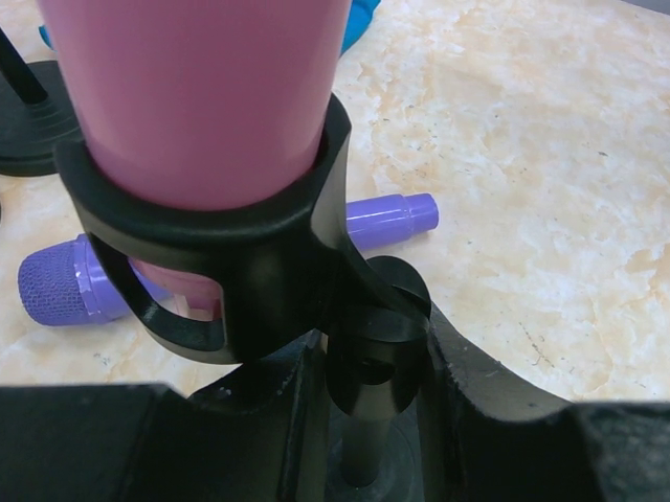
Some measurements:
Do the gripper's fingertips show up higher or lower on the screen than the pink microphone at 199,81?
lower
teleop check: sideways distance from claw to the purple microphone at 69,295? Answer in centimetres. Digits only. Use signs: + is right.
-15.0
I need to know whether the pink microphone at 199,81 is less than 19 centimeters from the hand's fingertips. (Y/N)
Y
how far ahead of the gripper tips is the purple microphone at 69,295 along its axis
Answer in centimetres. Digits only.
4.4
